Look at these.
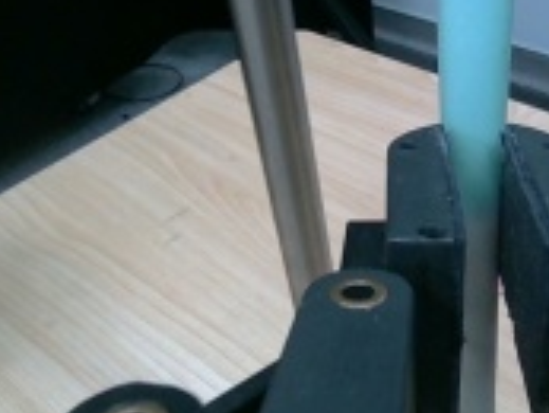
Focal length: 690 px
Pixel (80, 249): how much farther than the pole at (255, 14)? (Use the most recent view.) 35.8 cm
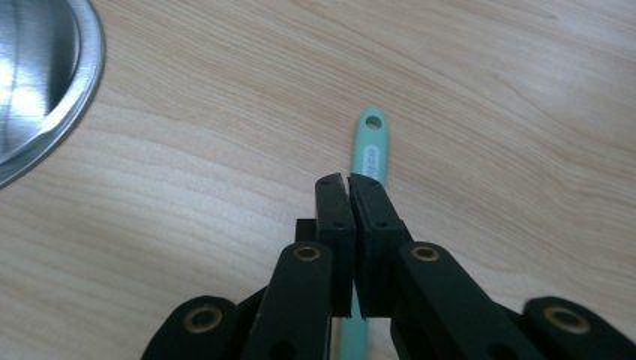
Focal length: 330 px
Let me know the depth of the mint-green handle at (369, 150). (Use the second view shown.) 14.8 cm
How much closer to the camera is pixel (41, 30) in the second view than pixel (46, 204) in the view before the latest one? 45.8 cm
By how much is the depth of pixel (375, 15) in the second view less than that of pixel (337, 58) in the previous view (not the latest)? 54.6 cm
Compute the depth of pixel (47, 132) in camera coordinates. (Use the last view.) 14.4 cm
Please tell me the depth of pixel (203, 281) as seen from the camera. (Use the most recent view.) 13.0 cm
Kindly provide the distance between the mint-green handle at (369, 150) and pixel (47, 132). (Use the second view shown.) 14.4 cm
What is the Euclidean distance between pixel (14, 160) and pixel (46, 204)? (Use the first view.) 116.5 cm
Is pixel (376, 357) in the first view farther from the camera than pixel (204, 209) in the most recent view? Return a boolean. false
